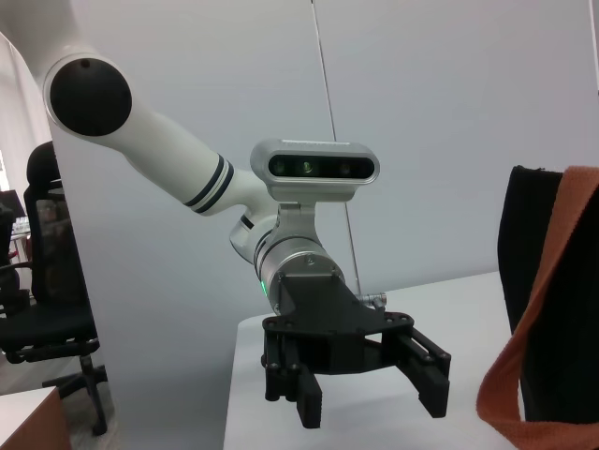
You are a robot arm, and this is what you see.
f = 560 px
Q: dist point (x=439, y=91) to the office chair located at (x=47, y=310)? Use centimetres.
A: Roughly 239.7 centimetres.
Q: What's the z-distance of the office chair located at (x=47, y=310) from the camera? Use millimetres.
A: Roughly 2687 millimetres.
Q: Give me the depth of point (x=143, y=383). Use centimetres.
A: Roughly 85.6 centimetres.
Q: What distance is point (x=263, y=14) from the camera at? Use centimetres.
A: Roughly 81.2 centimetres.
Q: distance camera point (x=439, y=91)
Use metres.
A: Roughly 0.846 metres.
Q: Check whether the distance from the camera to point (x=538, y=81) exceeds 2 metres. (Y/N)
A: N.
